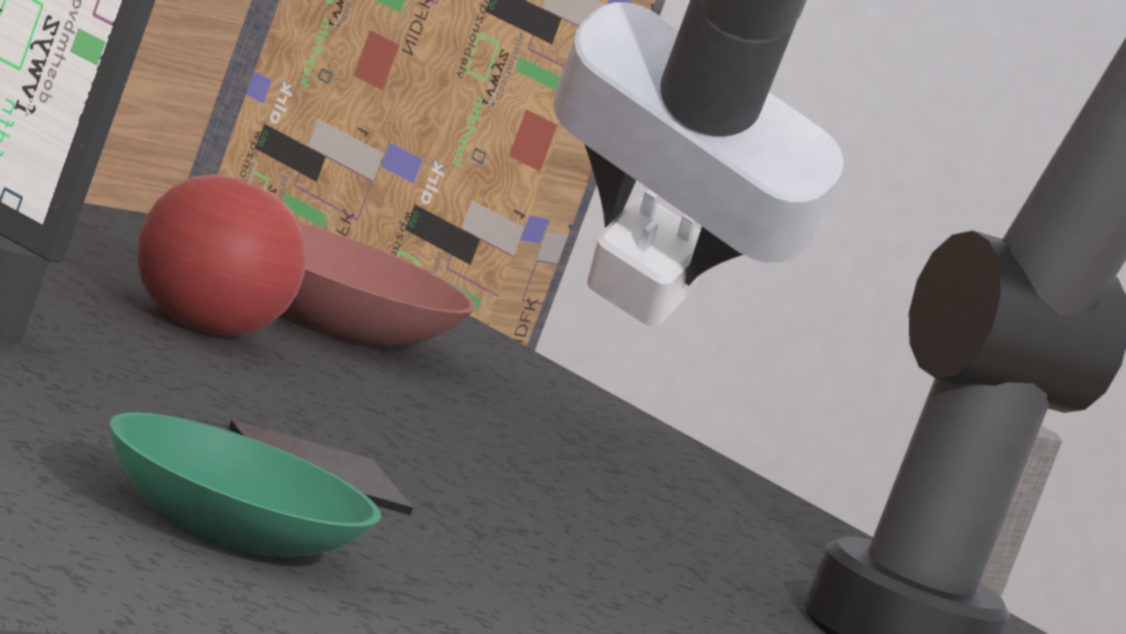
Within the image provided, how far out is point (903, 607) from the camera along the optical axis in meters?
2.127

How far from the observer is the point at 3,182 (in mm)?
1909

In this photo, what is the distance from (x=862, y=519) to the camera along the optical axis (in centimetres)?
604.7

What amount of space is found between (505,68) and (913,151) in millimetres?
2340

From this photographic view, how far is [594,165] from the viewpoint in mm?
2381

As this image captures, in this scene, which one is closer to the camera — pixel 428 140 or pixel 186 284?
pixel 186 284

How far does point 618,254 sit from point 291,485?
1.475ft

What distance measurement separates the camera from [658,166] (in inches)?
91.73

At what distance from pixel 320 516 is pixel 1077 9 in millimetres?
4035

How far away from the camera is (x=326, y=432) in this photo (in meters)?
2.177

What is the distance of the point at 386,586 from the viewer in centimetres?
194.7

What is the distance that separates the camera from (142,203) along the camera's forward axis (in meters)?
2.717

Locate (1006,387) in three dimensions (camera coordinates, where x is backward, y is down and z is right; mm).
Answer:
(-2127, 30, 189)

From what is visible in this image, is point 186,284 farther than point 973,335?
Yes

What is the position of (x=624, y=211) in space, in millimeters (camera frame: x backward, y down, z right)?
(-2413, -51, 29)

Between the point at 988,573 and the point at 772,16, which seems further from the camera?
the point at 988,573

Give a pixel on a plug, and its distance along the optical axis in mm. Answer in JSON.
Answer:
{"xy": [645, 261], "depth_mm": 2394}

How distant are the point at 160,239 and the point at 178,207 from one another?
0.66 inches
